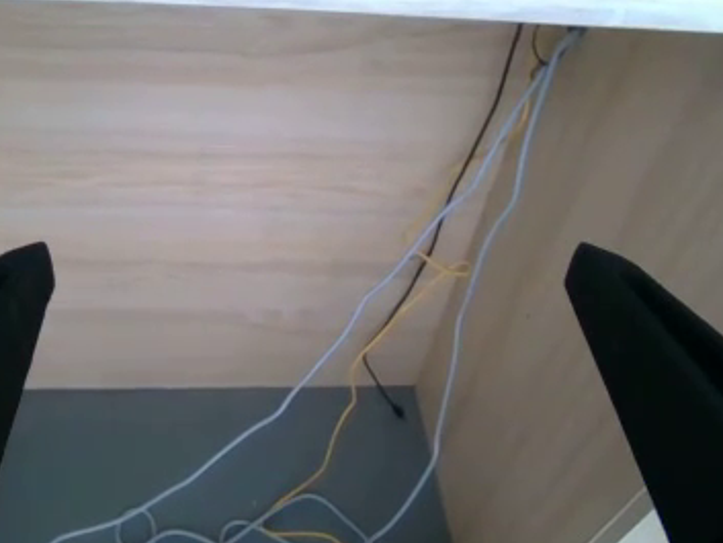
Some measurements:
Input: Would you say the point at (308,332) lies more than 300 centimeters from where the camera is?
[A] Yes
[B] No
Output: B
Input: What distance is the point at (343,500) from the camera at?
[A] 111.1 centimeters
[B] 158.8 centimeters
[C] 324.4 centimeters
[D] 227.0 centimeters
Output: A
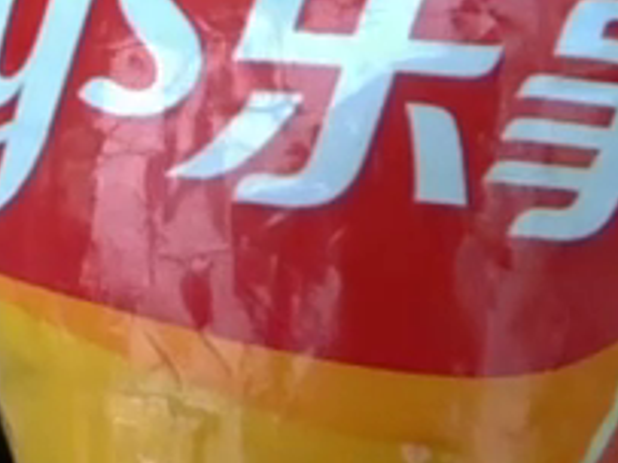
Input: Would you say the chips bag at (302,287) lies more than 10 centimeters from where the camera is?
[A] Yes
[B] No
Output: B
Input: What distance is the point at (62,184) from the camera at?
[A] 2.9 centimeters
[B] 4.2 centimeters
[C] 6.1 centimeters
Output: C
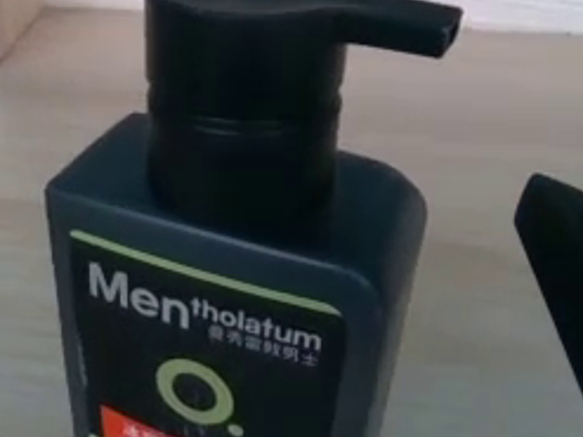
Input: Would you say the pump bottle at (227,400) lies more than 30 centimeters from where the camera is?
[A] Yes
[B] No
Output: B
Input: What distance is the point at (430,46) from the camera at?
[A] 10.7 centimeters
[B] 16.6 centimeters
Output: A
